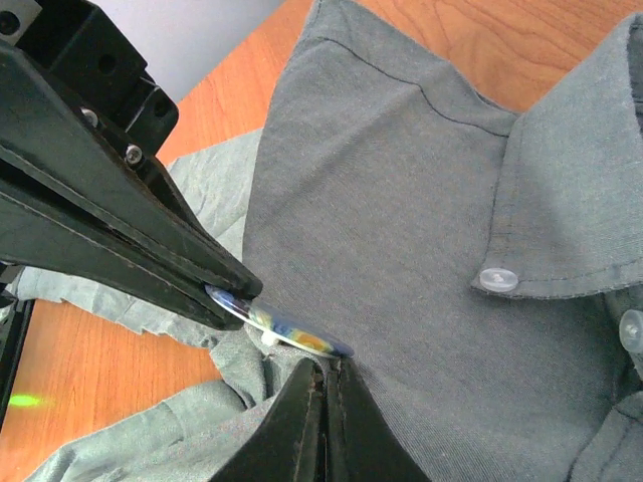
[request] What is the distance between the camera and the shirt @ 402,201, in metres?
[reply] About 0.167 meters from the camera.
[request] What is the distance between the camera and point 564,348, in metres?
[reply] About 0.129 meters from the camera.
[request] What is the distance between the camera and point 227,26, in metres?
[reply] About 0.478 meters from the camera.
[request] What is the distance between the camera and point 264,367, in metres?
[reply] About 0.200 meters from the camera.
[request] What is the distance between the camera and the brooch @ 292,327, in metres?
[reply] About 0.094 meters from the camera.
